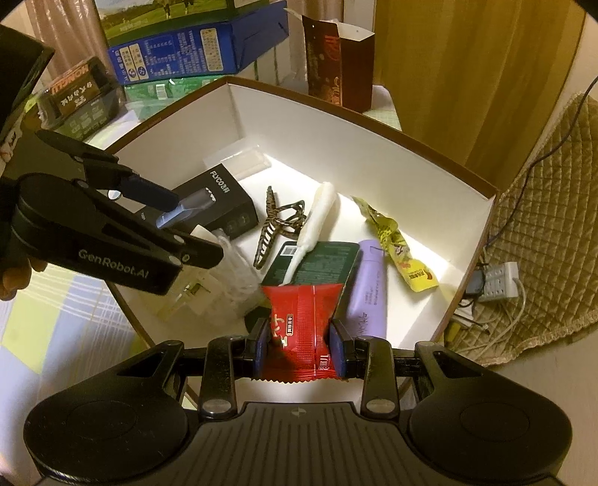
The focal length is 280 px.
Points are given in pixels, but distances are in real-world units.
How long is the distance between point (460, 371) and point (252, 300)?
196 mm

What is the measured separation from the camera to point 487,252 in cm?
63.6

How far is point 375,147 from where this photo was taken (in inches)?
9.30

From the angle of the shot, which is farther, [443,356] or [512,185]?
[512,185]

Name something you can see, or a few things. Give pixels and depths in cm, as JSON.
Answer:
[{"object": "black FLYCO carton", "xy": [221, 202], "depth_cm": 27.3}, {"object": "yellow wrapper", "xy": [396, 239], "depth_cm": 24.2}, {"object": "purple tube", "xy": [368, 288], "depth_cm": 23.8}, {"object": "red snack packet", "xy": [303, 318], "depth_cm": 13.5}, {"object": "brown-rimmed white box", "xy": [374, 123], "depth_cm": 22.1}]

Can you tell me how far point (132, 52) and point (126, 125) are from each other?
190 millimetres

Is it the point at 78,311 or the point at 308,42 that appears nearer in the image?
the point at 78,311

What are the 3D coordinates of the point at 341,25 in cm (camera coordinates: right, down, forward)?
(6.7, -33.7, 30.4)

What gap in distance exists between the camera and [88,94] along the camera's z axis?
39.1 cm

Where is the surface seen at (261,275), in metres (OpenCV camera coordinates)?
(-0.034, 0.022, 0.272)

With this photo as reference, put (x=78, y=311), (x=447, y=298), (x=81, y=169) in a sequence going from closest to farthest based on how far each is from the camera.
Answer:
(x=81, y=169) < (x=447, y=298) < (x=78, y=311)

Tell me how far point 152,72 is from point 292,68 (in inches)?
11.63

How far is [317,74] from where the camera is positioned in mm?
377

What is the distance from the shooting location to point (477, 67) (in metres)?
0.38

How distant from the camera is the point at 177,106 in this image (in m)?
0.27

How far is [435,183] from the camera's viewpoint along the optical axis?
8.47 inches

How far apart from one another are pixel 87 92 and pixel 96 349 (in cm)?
52.2

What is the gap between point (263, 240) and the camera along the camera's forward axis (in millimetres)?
285
